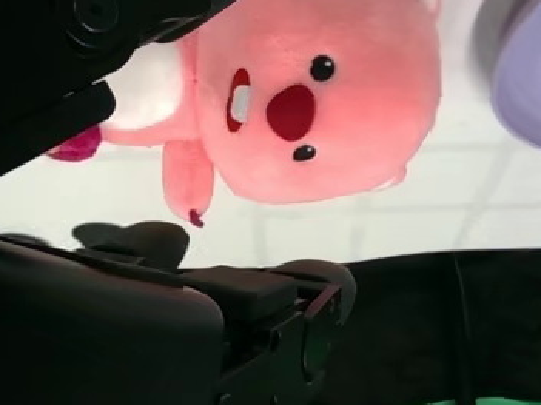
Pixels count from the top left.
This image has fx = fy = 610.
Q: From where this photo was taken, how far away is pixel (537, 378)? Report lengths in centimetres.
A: About 81.0 cm.
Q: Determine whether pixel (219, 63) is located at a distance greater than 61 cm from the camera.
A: no
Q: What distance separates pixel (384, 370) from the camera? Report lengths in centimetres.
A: About 86.6 cm.
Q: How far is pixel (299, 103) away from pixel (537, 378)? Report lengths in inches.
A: It comes to 27.7 in.
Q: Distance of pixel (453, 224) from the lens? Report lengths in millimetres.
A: It's about 532 mm away.
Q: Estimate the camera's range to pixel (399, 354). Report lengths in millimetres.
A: It's 868 mm away.
